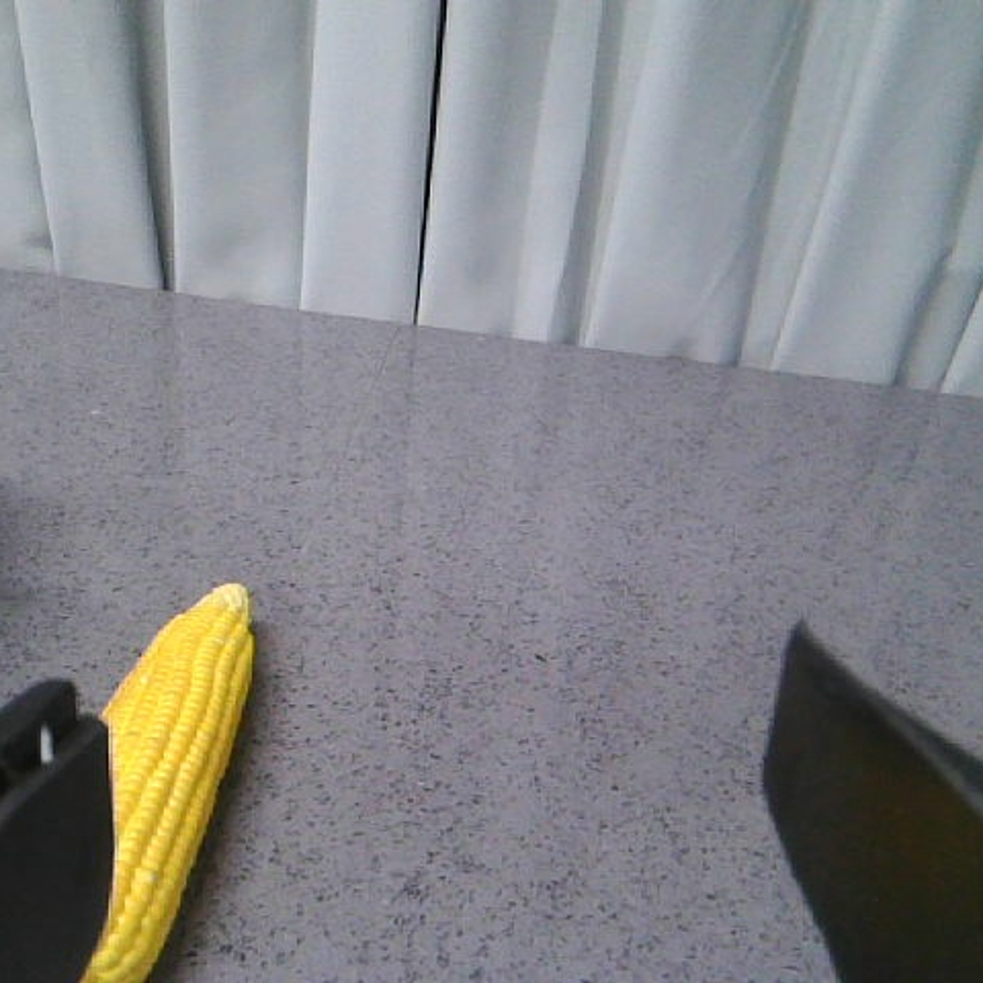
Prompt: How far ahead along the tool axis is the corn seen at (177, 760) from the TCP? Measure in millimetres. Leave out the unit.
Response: 181

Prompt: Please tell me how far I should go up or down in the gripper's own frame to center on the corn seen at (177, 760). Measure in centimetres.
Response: 13.7 down

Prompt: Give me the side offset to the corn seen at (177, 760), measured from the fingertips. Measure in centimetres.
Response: 8.3 to the left

